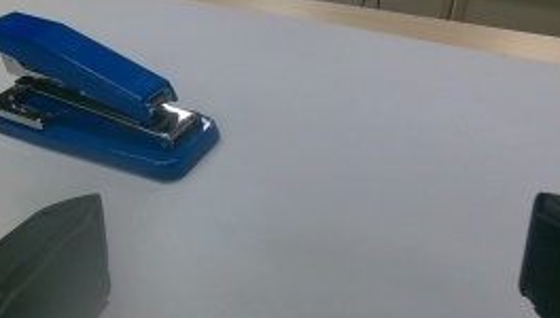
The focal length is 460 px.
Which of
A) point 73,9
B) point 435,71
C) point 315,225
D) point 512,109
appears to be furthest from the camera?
point 73,9

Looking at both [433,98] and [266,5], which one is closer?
[433,98]

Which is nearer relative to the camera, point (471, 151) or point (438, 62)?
point (471, 151)

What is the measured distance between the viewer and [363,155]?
24.4cm

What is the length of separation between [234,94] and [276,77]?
0.115 ft

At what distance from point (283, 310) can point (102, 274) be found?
3.93 inches

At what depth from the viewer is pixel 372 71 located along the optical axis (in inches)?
12.57

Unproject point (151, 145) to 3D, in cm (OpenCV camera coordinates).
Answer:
(-6.5, -0.7, 23.3)

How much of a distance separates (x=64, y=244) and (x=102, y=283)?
1.5 cm

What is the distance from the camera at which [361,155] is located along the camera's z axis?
0.802ft

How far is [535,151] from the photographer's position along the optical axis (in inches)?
9.68

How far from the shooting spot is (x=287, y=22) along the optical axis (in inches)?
15.27

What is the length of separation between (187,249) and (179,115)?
79 mm

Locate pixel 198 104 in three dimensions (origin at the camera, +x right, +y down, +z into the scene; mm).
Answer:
(-51, -33, 288)

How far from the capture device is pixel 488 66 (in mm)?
323

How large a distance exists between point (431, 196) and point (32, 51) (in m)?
0.21

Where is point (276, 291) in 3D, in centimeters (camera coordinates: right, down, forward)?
(-0.1, 5.2, 17.8)

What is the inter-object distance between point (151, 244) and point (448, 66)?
0.775 feet

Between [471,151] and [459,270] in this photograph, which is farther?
[471,151]

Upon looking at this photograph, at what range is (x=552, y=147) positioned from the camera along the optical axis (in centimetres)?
24.9

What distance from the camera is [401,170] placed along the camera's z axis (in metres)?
0.23

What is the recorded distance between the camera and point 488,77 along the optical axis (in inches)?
12.21

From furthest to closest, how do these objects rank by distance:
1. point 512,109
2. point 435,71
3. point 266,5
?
1. point 266,5
2. point 435,71
3. point 512,109
